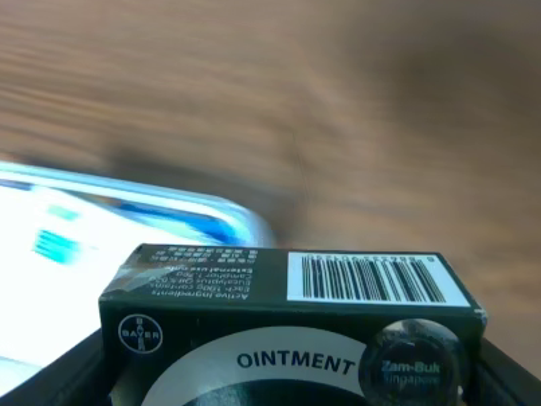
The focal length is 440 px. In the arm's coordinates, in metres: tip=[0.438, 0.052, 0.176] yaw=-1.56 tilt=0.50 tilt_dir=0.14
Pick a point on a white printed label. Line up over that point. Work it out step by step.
White printed label: at (329, 278)
Spot straight below the gripper: (287, 350)
Offset right in the image ≈ 0.008 m
Offset up in the image ≈ 0.018 m
Image right, in the arm's axes = (cos(yaw), sin(yaw)) = (cos(-1.56), sin(-1.56)) = (0.011, -1.000)
Image up, in the arm's axes = (-sin(yaw), cos(yaw)) = (1.000, 0.011)
Move = offset right · image right + offset up · image up = 0.008 · (0.011, -1.000) + 0.018 · (1.000, 0.011) = (0.018, -0.008) m
Goal = tip + move = (0.438, 0.052) + (0.018, -0.008) = (0.456, 0.044) m
Distance to move = √(0.018² + (-0.008)²) = 0.01970 m
Lined up to begin with (within 0.02 m)? 0.01970 < 0.02, so yes
